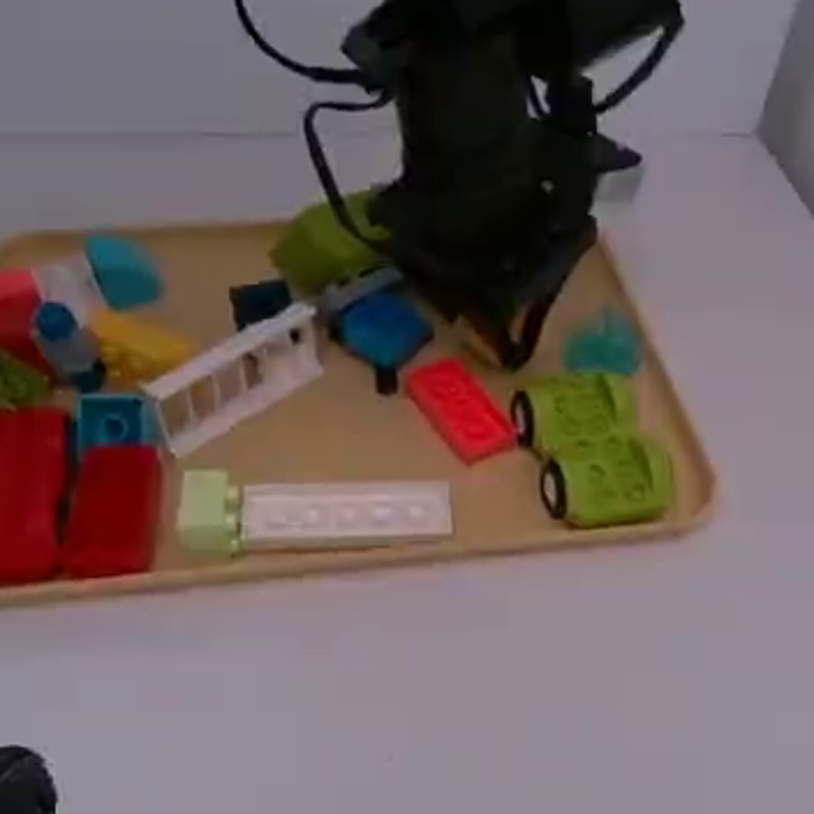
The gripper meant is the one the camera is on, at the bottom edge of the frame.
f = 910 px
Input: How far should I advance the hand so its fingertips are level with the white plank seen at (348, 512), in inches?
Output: 11.8 inches
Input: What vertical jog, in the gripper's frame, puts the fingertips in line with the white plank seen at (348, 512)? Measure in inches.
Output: down by 5.2 inches
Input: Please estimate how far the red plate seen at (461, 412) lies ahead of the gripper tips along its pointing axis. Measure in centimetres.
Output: 36.7 centimetres
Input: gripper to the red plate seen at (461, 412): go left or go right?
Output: left
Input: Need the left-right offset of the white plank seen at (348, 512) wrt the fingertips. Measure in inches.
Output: left by 2.6 inches
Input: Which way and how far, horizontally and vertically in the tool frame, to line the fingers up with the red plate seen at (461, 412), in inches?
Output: left by 0.6 inches, down by 4.4 inches
